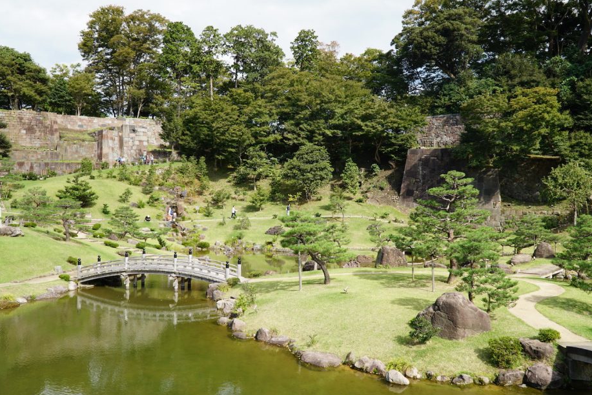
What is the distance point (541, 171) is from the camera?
39.0 metres

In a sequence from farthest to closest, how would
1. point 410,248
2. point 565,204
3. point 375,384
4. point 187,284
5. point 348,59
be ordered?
1. point 348,59
2. point 565,204
3. point 187,284
4. point 410,248
5. point 375,384

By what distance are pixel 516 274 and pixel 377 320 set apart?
11.8 metres

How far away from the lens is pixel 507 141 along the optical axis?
38509mm

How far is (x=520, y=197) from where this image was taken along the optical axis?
131 ft

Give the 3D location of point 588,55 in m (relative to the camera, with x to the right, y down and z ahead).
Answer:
(31.25, -15.23, 42.33)

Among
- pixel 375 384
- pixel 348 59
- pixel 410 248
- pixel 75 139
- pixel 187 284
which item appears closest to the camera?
pixel 375 384

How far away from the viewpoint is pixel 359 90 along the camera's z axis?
172 ft

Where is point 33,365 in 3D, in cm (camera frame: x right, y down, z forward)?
(-986, 632, 1472)

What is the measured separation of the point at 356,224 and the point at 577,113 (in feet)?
78.0

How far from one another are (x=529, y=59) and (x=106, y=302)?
1874 inches

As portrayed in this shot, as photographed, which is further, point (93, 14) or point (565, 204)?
point (93, 14)

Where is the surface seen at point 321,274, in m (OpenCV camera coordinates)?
(1.61, 4.94, 25.34)

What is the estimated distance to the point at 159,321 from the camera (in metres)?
20.6

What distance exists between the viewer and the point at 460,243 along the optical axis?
17.2 meters

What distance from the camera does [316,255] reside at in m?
21.8

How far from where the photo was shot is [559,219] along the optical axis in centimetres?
3498

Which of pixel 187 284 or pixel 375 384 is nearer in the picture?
pixel 375 384

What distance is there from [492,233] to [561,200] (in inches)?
938

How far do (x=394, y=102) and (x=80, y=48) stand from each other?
46.2m

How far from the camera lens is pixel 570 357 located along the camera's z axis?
1350 cm

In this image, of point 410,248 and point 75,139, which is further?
point 75,139

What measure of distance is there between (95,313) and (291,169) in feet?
94.6
